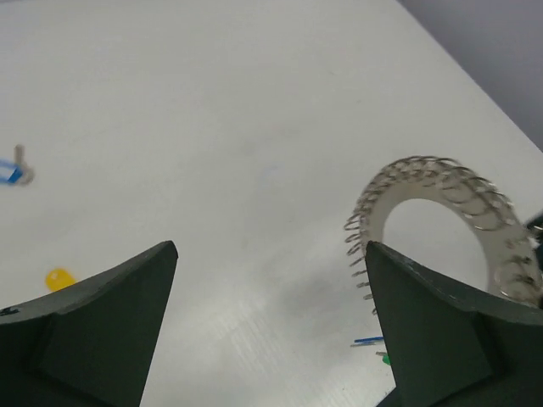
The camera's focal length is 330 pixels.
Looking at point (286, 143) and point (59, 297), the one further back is point (286, 143).
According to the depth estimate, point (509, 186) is 549 mm from the camera.
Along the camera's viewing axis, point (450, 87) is 625 mm out.
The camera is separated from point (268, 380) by 345 mm.
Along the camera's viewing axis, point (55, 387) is 70 mm out.
